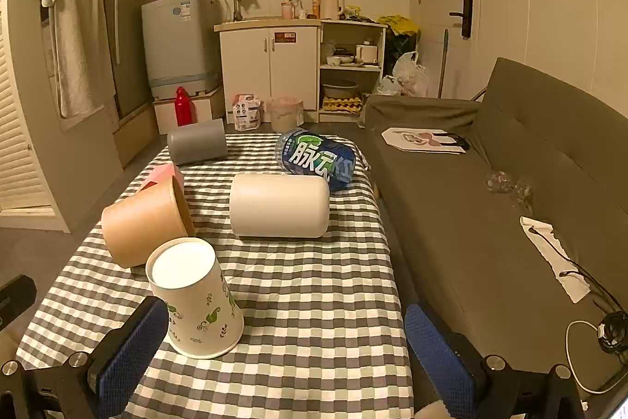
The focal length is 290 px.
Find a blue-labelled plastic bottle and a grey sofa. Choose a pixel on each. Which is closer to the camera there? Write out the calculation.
Blue-labelled plastic bottle: at (318, 159), depth ≈ 37.0 cm
Grey sofa: at (449, 215), depth ≈ 66.7 cm
Compare the depths: 37.0 < 66.7
Answer: blue-labelled plastic bottle
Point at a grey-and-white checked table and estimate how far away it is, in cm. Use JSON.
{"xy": [288, 392], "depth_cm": 18.2}
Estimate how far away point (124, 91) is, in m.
1.520
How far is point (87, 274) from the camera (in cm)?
27.0
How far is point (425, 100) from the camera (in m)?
1.081
